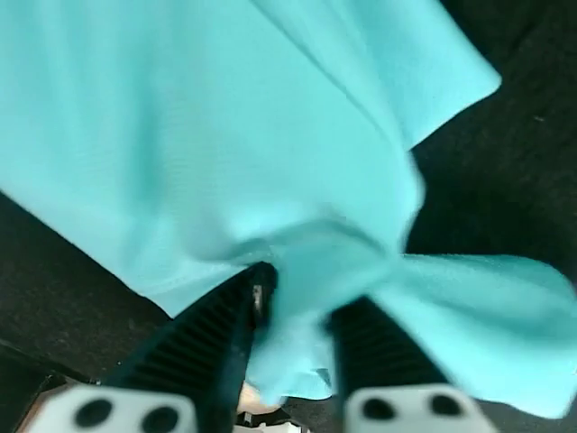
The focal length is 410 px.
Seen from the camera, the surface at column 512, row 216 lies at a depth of 14.6 cm.
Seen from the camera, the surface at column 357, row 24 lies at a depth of 11.0 cm.
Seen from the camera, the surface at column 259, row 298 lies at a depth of 12.3 cm.
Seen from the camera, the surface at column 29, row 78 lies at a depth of 13.0 cm.
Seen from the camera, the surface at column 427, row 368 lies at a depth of 8.6 cm.
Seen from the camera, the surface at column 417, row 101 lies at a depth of 11.9 cm.
